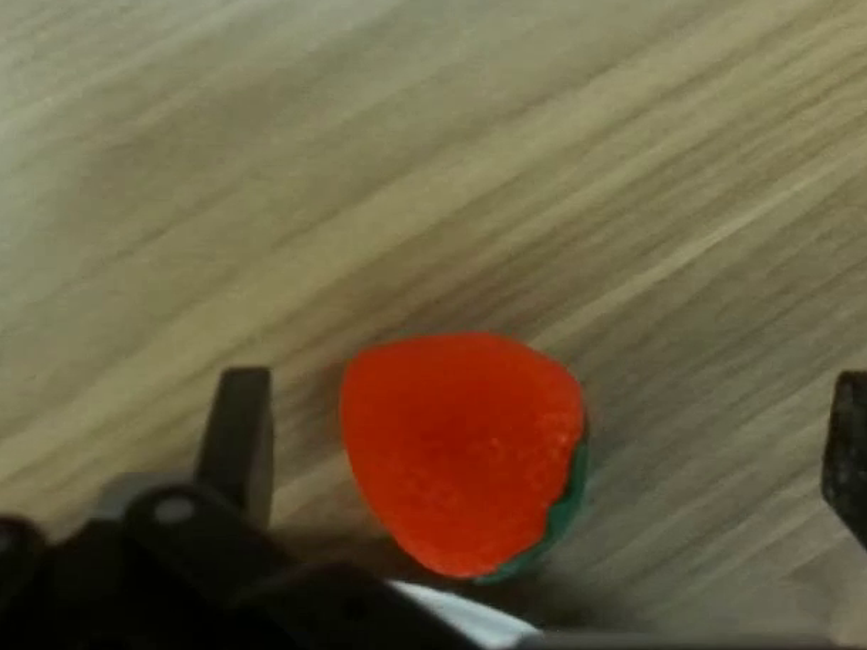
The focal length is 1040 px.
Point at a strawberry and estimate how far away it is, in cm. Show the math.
Pixel: (459, 450)
Endpoints: (455, 333), (480, 580)
Span in pixels = √((480 − 455)² + (580 − 333)²) = 248 px
Physical span ≈ 4.5 cm
Depth = focal length × physical span ÷ span in pixels = 1040 × 4.5 ÷ 248 = 18.9 cm
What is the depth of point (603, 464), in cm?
22.6
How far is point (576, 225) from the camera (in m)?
0.21
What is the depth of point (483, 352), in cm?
19.0
